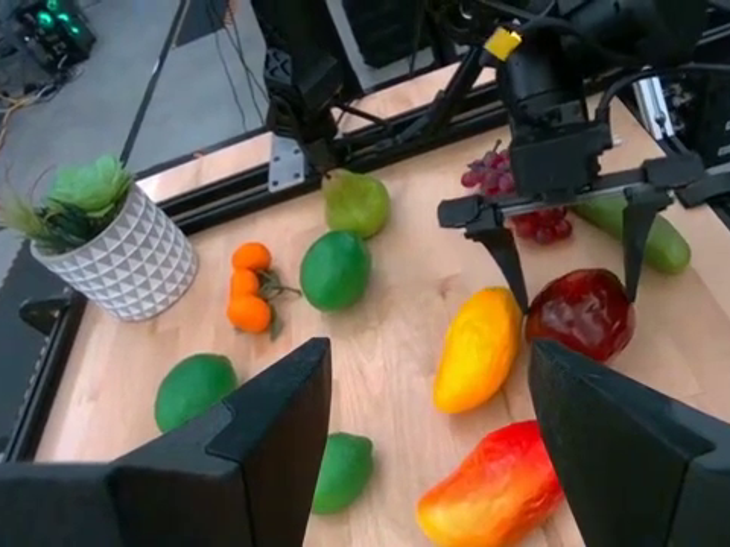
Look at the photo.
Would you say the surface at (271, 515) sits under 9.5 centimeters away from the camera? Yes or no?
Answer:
Yes
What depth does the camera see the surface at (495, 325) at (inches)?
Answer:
About 15.1 inches.
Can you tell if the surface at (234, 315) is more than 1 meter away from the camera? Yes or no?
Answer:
No
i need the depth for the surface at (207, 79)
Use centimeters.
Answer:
Somewhere near 317.5 centimeters.
